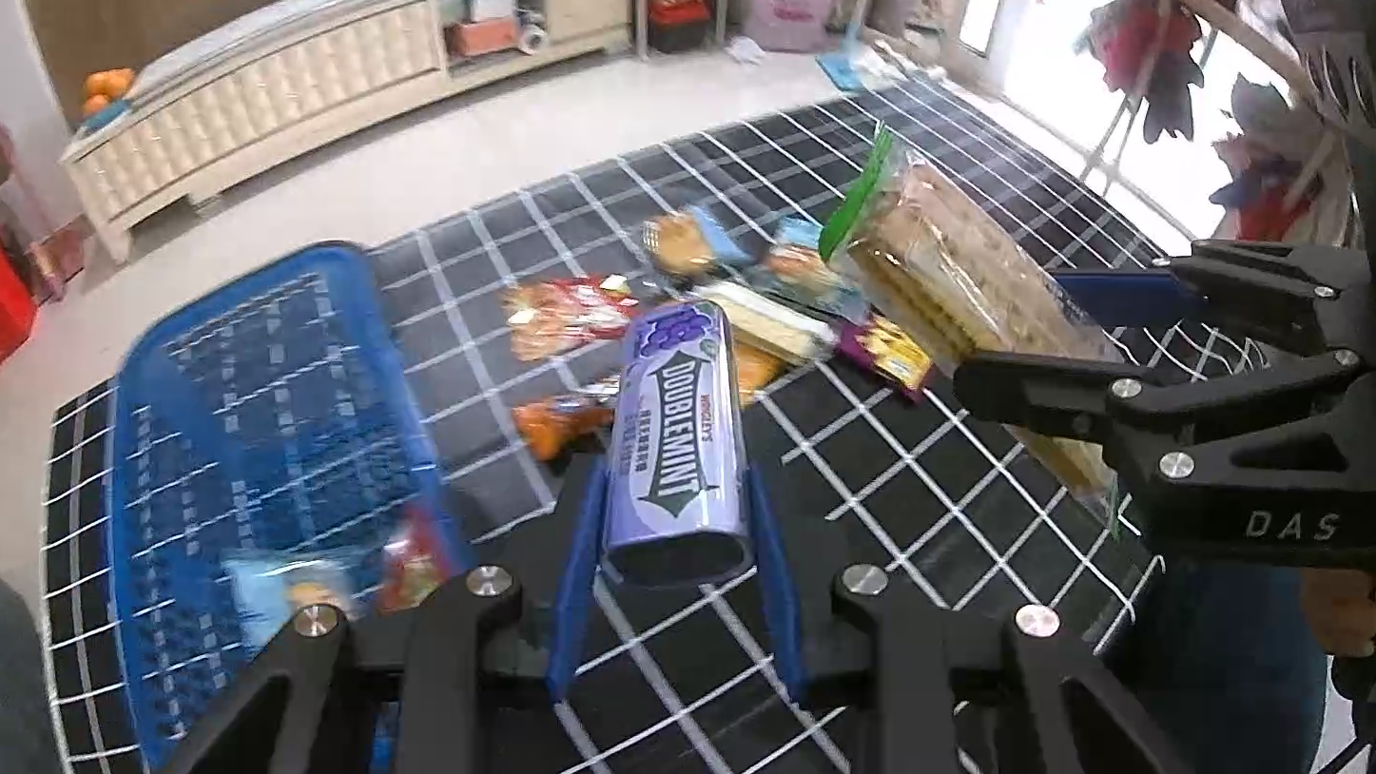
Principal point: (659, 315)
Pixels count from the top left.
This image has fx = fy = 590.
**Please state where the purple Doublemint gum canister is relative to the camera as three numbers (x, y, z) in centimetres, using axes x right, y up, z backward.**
[0.1, -3.4, -9.4]

